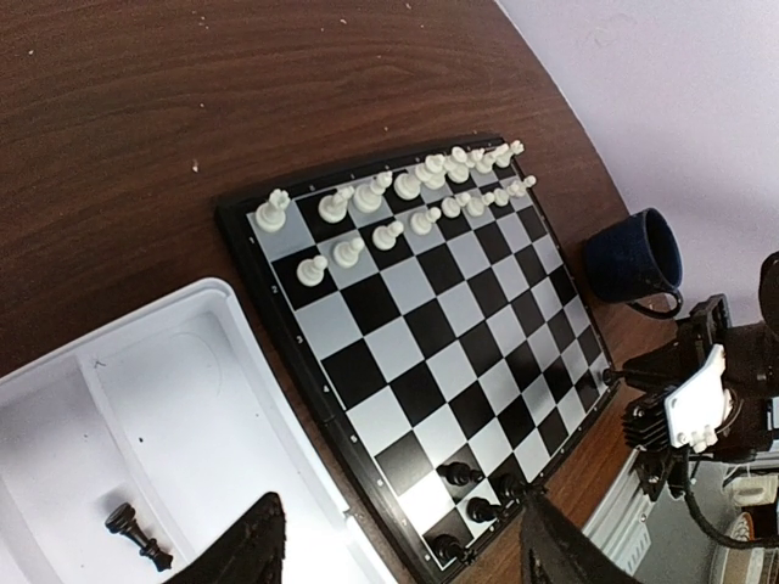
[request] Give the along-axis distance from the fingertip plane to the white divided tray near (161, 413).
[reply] 8.2cm
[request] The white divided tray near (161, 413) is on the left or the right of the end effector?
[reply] left
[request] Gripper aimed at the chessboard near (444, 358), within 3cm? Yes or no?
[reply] no
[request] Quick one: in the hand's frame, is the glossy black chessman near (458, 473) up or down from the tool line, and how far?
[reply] 11.7cm down
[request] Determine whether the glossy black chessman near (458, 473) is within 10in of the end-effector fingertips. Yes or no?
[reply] yes
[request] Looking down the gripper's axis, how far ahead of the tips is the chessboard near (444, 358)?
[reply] 16.9cm
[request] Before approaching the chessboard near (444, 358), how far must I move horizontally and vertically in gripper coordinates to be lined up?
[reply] 2.7cm right and 5.8cm down
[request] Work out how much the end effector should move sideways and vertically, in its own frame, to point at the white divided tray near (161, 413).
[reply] 12.8cm left and 4.3cm down
